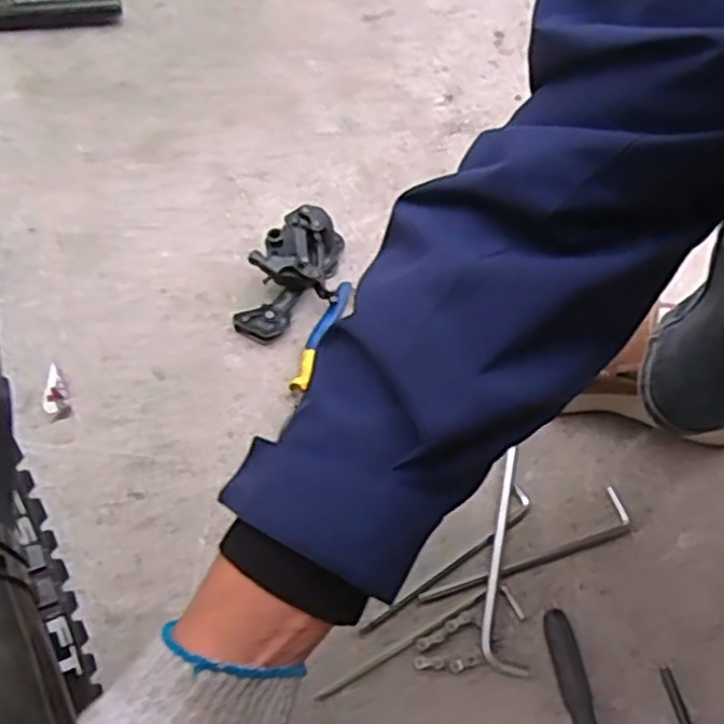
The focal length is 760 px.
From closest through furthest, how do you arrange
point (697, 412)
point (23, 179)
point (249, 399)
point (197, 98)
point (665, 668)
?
point (697, 412), point (665, 668), point (249, 399), point (23, 179), point (197, 98)

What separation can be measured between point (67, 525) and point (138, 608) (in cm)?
8.5

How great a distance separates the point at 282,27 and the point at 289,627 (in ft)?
2.70

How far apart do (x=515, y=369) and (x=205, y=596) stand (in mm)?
164

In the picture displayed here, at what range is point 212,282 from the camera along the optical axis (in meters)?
0.71

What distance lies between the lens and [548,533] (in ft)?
1.98

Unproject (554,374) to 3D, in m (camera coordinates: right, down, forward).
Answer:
(0.083, 0.005, 0.327)

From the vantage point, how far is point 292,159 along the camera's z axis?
2.627ft

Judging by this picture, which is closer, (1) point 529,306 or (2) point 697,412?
(1) point 529,306

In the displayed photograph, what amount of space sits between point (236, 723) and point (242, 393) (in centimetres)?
36.4

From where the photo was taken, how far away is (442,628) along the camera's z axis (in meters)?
0.55

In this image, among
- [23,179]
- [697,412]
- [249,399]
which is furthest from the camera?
[23,179]

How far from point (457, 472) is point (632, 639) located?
1.057 ft

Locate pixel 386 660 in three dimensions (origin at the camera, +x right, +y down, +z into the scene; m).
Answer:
(0.017, 0.212, 0.541)

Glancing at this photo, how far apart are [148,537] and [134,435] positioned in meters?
0.09

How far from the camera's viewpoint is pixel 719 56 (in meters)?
0.24

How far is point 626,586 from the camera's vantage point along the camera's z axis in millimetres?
584

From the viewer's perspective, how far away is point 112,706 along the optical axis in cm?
31.2

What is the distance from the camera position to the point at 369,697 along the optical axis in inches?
20.86

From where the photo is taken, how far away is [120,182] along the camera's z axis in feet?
2.53

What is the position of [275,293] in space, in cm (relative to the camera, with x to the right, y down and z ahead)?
(-8.0, -6.3, 70.5)

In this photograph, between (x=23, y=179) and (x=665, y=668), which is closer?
(x=665, y=668)

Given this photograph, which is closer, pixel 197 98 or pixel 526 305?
pixel 526 305
